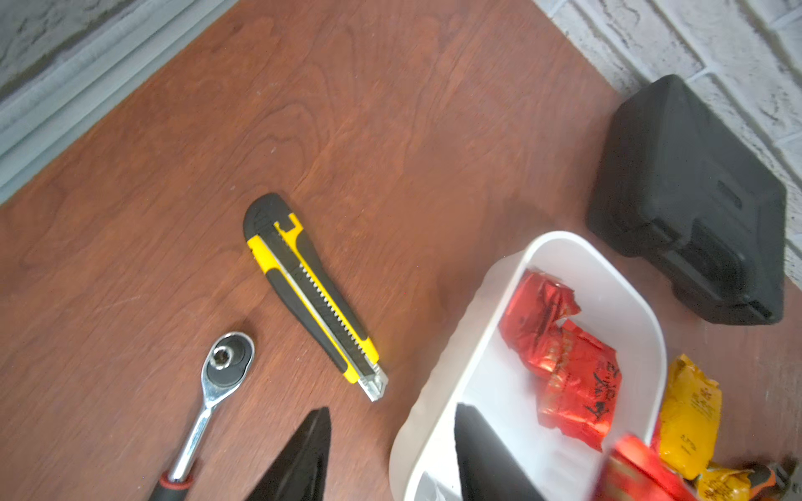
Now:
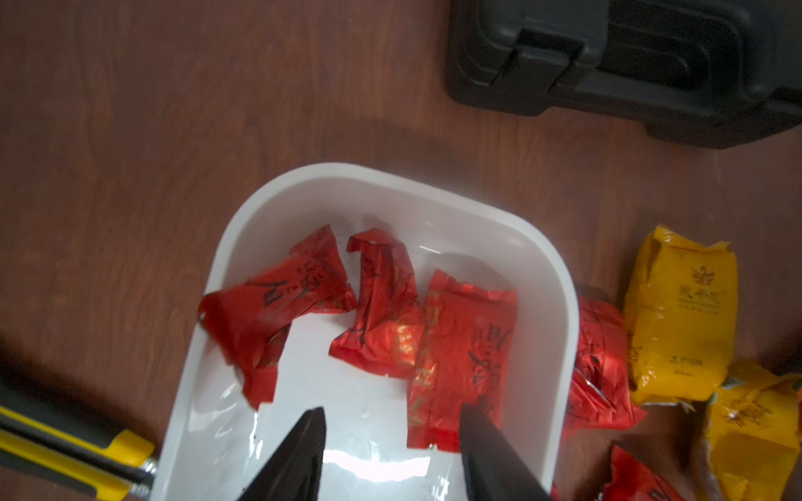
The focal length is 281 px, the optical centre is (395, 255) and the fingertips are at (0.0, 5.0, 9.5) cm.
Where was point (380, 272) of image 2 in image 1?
[557, 302]
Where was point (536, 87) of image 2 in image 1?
[645, 243]
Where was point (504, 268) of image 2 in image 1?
[612, 333]
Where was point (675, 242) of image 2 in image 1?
[692, 367]
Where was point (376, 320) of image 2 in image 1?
[546, 330]
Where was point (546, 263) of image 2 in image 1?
[655, 335]
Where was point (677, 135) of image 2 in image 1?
[694, 303]
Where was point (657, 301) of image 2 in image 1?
[679, 395]
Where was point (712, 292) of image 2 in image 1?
[709, 406]
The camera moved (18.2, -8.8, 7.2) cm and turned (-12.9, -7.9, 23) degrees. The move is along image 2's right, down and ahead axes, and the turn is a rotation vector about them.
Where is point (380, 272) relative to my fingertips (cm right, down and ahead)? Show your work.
Same point in image 1: (557, 302)
Lens distortion: small
With the camera's turn undone = (557, 302) rotated by (12.9, 7.9, -23) degrees = (609, 158)
Disparity in x = 609 - 380 = 229 px
Pixels from centre = 609 - 395 = 214 px
Depth = (focal length * move right - pixels from centre * move ahead) / disparity = (281 * 18.2 - 214 * 7.2) / 229 = (5114.2 - 1540.8) / 229 = 3573.4 / 229 = 15.6 cm
Right of the camera = (x - centre x) * depth / focal length = (380 - 395) * 15.6 / 281 = -0.8 cm
Down from the camera = (y - centre y) * depth / focal length = (272 - 255) * 15.6 / 281 = 0.9 cm
Offset = (right, down, depth) - fingertips = (-0.8, 0.9, 15.6) - (0.0, 5.0, 9.5) = (-0.8, -4.1, 6.1) cm
Between the fingers? no
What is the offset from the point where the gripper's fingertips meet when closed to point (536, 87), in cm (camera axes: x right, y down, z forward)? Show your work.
Same point in image 1: (645, 243)
Lens distortion: small
With the camera's turn undone = (645, 243) rotated by (12.9, 7.9, -23) degrees = (705, 40)
Disparity in x = 705 - 536 = 169 px
Pixels from centre = 705 - 395 = 310 px
Depth = (focal length * move right - pixels from centre * move ahead) / disparity = (281 * 18.2 - 310 * 7.2) / 169 = (5114.2 - 2232) / 169 = 2882.2 / 169 = 17.1 cm
Right of the camera ≈ 8.6 cm
Down from the camera ≈ -9.7 cm
Offset = (right, down, depth) - fingertips = (8.6, -9.7, 17.1) - (0.0, 5.0, 9.5) = (8.6, -14.7, 7.6) cm
Between the fingers? no
